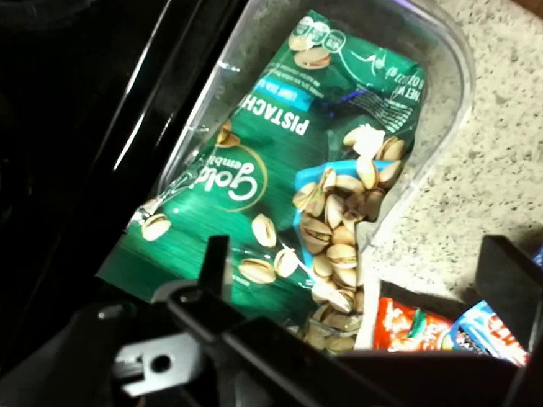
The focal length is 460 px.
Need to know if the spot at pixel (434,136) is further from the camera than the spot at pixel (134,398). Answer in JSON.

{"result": true}

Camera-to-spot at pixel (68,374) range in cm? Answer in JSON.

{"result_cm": 8.8}

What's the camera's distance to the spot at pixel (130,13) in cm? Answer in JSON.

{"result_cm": 28.9}

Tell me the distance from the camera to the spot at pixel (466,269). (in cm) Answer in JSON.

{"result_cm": 32.7}

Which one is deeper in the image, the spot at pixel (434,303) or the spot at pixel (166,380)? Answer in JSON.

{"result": "spot at pixel (434,303)"}

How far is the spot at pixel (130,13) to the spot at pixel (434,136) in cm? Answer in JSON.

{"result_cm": 21.4}

